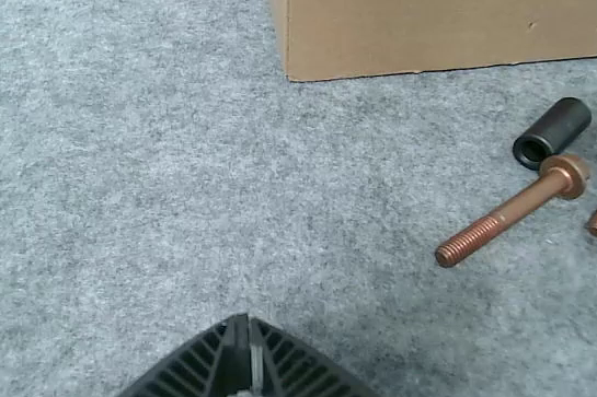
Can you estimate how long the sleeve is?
about 3.8 cm
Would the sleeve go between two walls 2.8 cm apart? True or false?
true
